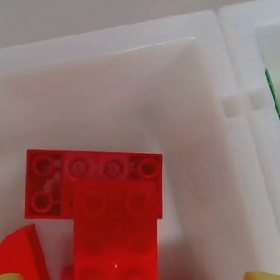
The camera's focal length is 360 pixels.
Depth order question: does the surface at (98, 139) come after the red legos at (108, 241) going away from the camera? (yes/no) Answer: Yes.
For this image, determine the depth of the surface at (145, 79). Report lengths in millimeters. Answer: About 146 mm.
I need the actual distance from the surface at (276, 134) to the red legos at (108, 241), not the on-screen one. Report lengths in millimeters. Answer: About 69 mm.
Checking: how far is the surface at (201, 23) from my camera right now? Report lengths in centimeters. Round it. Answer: About 12 cm.
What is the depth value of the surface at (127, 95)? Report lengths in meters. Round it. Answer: About 0.16 m.
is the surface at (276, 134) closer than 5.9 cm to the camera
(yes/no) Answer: No.
